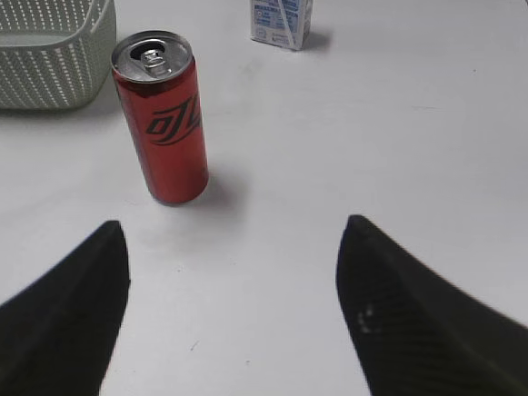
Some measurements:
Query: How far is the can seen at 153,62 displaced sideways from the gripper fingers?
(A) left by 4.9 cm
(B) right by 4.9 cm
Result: A
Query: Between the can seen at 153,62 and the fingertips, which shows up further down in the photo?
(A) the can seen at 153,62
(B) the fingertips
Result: B
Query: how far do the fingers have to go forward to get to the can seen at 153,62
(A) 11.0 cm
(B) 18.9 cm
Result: B
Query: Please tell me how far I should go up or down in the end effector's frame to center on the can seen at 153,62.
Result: Up by 1.3 cm.
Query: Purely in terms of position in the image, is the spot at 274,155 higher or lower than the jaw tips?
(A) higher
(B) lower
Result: A
